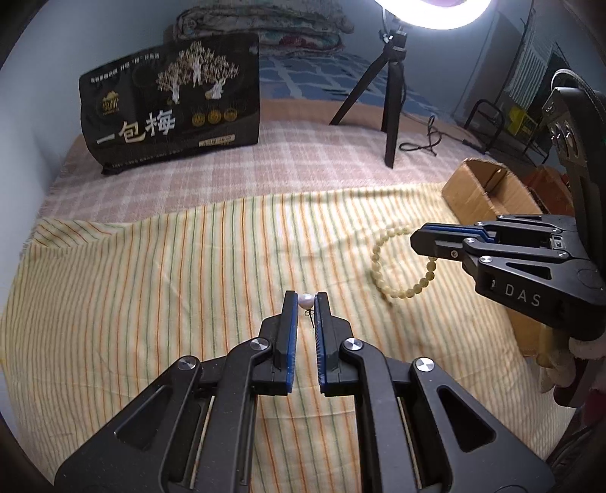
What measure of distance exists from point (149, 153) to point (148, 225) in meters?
0.12

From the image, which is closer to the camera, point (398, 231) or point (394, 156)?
point (398, 231)

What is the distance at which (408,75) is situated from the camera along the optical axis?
51.40 inches

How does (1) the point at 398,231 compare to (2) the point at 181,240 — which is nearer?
(2) the point at 181,240

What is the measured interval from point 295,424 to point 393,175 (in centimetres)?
29.9

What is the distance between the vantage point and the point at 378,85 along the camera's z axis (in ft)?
2.15

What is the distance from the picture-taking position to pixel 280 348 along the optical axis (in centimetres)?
7.5

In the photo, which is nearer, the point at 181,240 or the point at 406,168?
the point at 181,240

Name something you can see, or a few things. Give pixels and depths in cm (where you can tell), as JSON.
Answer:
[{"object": "small white pearl stud earring", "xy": [305, 300]}, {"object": "yellow striped cotton cloth", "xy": [152, 273], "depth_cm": 16.3}, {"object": "pale yellow beaded bracelet", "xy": [398, 262]}]

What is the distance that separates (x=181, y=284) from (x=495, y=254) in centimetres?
21.2

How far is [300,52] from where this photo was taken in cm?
75.2

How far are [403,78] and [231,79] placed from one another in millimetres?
225

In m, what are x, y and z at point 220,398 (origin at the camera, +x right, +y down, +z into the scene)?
(-0.022, 0.042, 0.049)

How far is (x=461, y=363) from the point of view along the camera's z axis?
152mm

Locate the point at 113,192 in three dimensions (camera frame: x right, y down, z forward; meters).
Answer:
(-0.229, -0.057, 0.207)

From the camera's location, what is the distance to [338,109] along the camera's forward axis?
39.6 centimetres

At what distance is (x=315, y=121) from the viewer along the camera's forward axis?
1.152ft

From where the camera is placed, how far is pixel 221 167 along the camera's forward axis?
252 mm
